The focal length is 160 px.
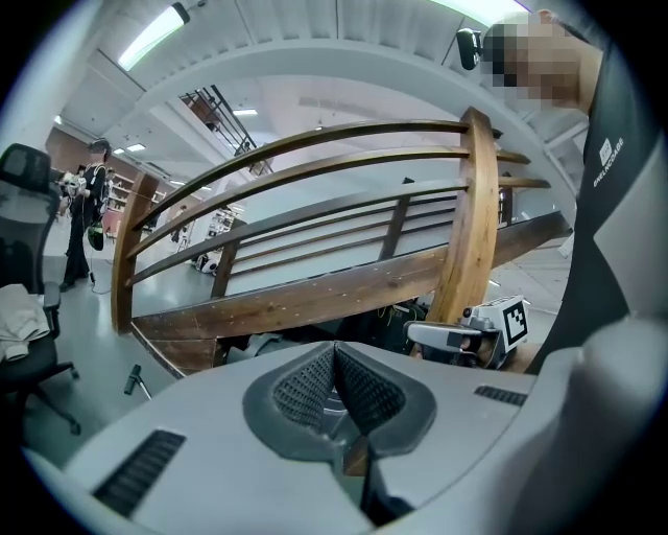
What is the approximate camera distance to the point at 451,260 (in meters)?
0.615

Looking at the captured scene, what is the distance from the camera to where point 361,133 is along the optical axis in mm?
648

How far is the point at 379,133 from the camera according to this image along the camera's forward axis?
659 millimetres

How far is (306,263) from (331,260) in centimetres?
34.3

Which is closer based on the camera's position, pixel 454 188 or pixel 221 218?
pixel 454 188

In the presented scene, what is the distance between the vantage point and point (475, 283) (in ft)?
1.684

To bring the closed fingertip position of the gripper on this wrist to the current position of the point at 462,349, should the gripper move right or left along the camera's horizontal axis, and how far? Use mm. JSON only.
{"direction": "right", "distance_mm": 178}

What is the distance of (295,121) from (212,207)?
4657 mm

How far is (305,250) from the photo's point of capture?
6.969 feet

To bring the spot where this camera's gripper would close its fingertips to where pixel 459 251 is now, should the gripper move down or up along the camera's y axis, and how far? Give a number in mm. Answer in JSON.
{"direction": "up", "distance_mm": 119}

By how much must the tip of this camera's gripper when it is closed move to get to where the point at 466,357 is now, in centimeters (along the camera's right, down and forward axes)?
(19.6, 8.8, 7.0)

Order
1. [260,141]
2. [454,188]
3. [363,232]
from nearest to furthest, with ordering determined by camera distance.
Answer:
[454,188] < [363,232] < [260,141]

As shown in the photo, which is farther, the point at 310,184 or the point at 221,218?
the point at 221,218

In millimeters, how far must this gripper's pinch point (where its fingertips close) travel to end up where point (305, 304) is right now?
621

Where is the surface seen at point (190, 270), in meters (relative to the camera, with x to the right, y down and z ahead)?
(-3.446, 0.088, 3.008)

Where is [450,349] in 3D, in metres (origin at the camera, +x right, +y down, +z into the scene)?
(0.167, 0.119, 0.180)

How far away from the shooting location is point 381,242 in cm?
206.8

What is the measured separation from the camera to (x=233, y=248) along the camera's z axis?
83.02 inches

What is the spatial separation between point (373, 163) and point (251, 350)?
39.28 inches

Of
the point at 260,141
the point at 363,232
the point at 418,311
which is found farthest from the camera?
the point at 260,141

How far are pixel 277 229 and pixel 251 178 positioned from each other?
4.350 metres

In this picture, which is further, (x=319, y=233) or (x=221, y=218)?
(x=221, y=218)

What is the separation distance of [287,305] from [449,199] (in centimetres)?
265.7

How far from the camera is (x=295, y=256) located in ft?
6.987

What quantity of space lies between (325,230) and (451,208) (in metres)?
1.939

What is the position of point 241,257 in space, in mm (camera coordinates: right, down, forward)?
(-1397, -134, 2180)

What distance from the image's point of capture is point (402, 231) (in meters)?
2.006
